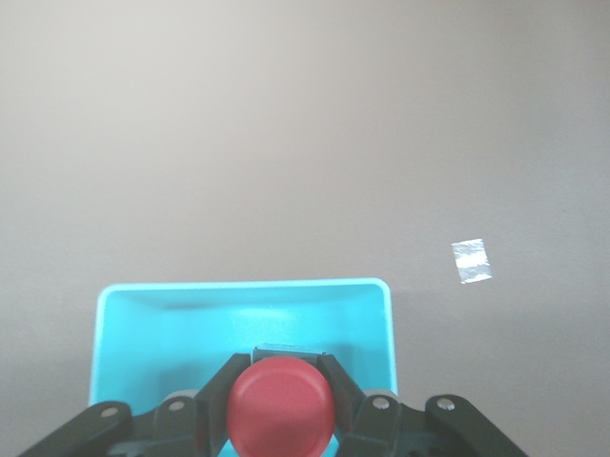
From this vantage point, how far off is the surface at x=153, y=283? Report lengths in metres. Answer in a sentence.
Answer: From the lens, the surface at x=153, y=283 is about 0.245 m away.
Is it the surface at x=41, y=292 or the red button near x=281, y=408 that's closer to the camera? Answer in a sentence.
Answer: Between the surface at x=41, y=292 and the red button near x=281, y=408, the one more in the foreground is the red button near x=281, y=408.
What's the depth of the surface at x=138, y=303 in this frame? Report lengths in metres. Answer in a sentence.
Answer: The camera sees the surface at x=138, y=303 at a depth of 0.208 m.
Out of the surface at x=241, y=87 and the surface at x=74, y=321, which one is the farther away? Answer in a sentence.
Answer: Of the pair the surface at x=241, y=87 and the surface at x=74, y=321, the one farther out is the surface at x=241, y=87.
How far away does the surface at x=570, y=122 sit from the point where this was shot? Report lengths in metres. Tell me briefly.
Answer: The surface at x=570, y=122 sits 0.293 m from the camera.
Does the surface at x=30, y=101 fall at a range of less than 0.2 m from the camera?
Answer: No
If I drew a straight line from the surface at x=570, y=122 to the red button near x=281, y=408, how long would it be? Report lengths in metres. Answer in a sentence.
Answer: A straight line from the surface at x=570, y=122 to the red button near x=281, y=408 would be 0.314 m long.
